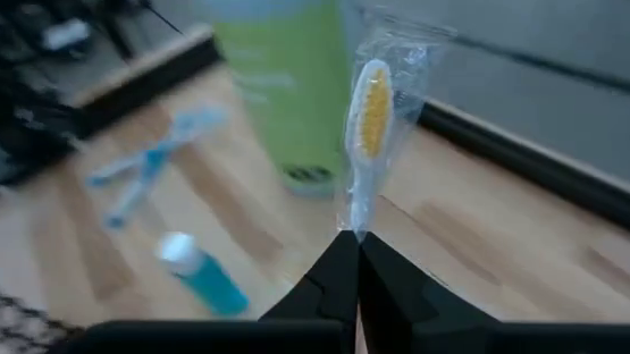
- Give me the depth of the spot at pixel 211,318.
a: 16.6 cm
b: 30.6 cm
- b
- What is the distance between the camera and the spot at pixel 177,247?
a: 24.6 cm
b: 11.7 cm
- a
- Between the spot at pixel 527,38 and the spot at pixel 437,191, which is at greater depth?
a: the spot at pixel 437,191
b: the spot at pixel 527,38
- b
